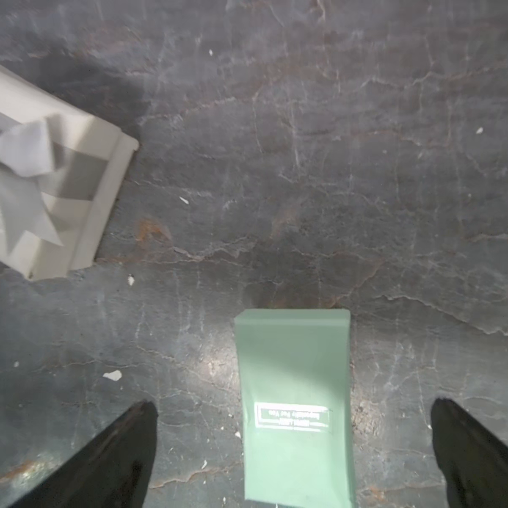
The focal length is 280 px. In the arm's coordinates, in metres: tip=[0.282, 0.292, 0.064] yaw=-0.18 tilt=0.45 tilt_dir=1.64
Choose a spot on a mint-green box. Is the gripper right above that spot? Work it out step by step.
Mint-green box: pixel (293, 352)
Going straight down, the gripper lands at: (304, 384)
Error right in the picture ≈ -0.004 m
Error up in the picture ≈ 0.011 m
Picture right, in the arm's axes = (cos(yaw), sin(yaw)) = (cos(-0.18), sin(-0.18)) = (0.984, -0.179)
Picture up, in the arm's axes = (-sin(yaw), cos(yaw)) = (0.179, 0.984)
Move = error right × picture right + error up × picture up = -0.004 × (0.984, -0.179) + 0.011 × (0.179, 0.984) = (-0.002, 0.012) m
New position = tip + move = (0.282, 0.292) + (-0.002, 0.012) = (0.280, 0.304) m
Length of the move = √((-0.002)² + 0.012²) = 0.012 m
Lined up (within 0.02 m)? 0.012 < 0.02, so yes
